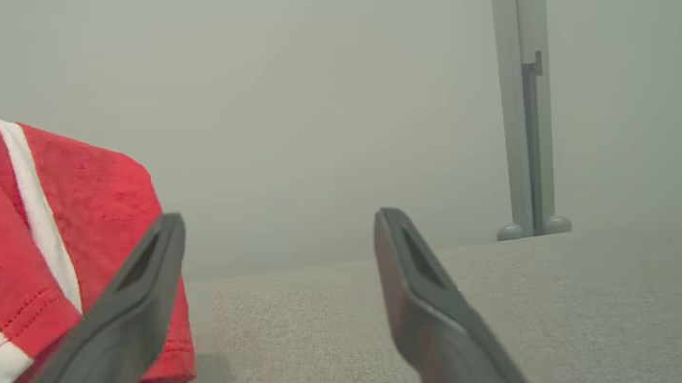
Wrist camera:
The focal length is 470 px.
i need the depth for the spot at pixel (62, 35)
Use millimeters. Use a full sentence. The depth of the spot at pixel (62, 35) is 698 mm.
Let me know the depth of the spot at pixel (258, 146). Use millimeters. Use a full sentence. The camera depth at the spot at pixel (258, 146) is 758 mm.
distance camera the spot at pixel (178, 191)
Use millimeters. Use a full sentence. In this image, the depth of the spot at pixel (178, 191) is roughly 790 mm.
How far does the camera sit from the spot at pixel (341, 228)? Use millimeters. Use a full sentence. The estimated depth of the spot at pixel (341, 228) from the camera is 802 mm.
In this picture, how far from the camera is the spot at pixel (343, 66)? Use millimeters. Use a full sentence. The image puts the spot at pixel (343, 66) at a depth of 714 mm.
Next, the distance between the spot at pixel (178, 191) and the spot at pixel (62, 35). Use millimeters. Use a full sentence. The straight-line distance between the spot at pixel (178, 191) and the spot at pixel (62, 35) is 314 mm.
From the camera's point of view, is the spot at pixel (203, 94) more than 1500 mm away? No
